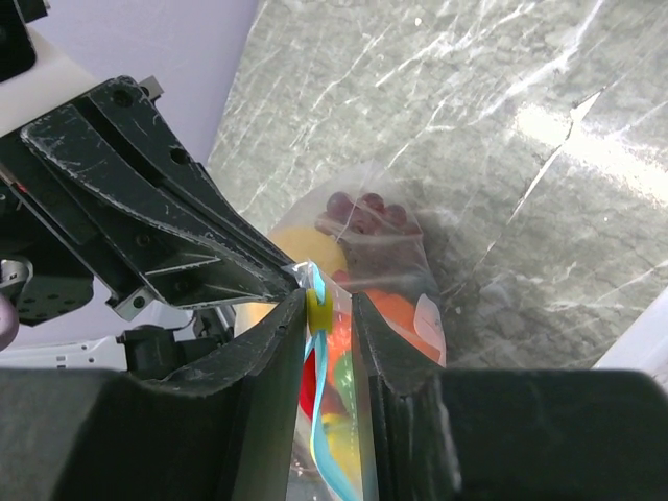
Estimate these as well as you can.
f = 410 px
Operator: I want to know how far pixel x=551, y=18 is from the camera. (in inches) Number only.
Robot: 11.0
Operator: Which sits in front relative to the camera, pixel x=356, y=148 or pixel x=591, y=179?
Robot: pixel x=591, y=179
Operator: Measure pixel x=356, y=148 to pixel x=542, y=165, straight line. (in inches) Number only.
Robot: 7.5
